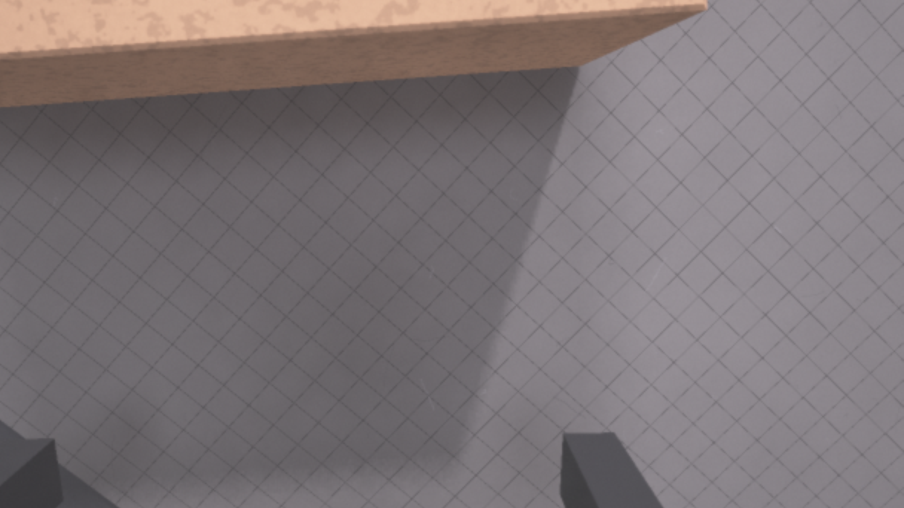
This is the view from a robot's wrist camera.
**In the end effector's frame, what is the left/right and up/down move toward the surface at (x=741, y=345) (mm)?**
Right: 110 millimetres and up: 1 millimetre

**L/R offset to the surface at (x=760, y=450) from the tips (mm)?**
Right: 119 millimetres

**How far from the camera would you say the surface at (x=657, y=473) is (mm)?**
~175 millimetres

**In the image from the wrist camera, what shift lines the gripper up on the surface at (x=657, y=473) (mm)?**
Right: 89 millimetres and down: 38 millimetres

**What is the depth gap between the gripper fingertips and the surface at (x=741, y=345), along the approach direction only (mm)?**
~57 millimetres

